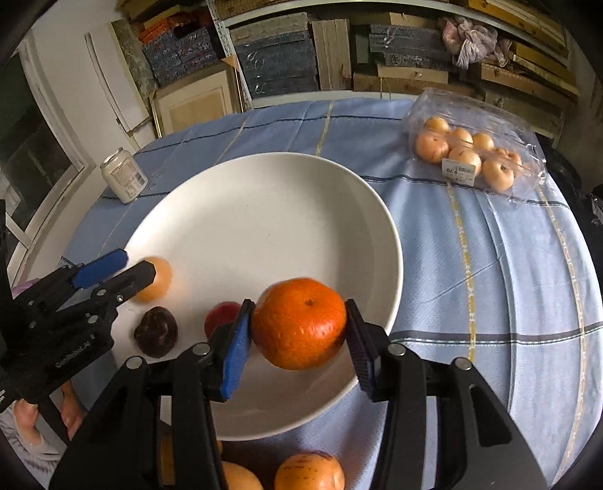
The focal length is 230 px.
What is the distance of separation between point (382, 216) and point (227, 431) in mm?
170

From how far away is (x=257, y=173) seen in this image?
235mm

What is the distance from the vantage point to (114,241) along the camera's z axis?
274 millimetres

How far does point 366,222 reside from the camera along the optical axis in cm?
16.8

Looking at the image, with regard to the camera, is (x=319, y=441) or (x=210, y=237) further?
(x=210, y=237)

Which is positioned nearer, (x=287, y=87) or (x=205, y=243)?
(x=205, y=243)

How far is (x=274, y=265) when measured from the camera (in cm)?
18.8

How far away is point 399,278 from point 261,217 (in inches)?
5.58

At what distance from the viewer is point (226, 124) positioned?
1.331 feet

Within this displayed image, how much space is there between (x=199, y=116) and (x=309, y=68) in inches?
25.41

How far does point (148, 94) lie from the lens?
1.017 metres

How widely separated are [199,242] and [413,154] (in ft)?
0.860

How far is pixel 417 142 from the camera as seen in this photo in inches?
8.92

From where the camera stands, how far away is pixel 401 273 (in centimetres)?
12.7

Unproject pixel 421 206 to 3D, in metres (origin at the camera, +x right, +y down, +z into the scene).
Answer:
(0.117, -0.040, 0.196)

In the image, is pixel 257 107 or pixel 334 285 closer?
pixel 334 285

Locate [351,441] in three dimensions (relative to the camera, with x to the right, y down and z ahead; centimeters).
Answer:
(3.3, 12.1, 10.4)

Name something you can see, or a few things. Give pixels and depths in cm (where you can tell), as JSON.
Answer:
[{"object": "dark wrinkled fruit", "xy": [156, 332], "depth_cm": 14.0}, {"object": "bright orange mandarin", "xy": [300, 324], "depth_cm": 9.3}, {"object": "white plate", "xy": [264, 226], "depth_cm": 21.3}, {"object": "pale drink can", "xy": [124, 181], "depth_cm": 29.5}, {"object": "pale orange fruit", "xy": [156, 279]}, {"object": "red fruit", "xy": [222, 317], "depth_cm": 13.5}]
